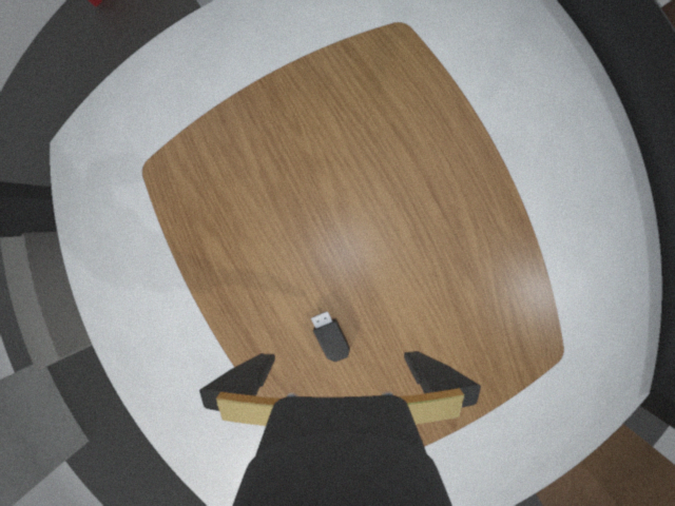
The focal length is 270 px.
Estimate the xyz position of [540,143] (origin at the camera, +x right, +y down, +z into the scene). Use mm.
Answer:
(197, -106, 192)

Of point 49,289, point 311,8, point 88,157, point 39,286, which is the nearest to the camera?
point 311,8

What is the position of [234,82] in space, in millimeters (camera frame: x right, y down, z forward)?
(-95, -157, 200)

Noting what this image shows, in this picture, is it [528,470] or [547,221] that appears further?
[528,470]

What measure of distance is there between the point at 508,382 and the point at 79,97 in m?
2.46

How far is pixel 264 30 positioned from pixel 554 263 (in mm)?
365

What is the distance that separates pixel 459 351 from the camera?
0.687 ft

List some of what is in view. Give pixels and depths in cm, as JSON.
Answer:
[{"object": "plug", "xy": [330, 337], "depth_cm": 20.2}]

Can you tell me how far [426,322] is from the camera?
20.9 cm

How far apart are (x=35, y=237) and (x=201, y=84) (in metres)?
1.36

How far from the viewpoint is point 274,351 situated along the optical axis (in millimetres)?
216

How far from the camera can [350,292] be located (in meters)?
0.21

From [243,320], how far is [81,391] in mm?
2349

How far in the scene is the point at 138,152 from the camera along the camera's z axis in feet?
0.68

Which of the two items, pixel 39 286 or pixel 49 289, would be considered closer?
pixel 39 286

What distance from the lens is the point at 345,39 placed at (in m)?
0.19

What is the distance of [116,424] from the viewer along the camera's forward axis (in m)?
1.18

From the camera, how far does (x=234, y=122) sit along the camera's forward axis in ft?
0.66
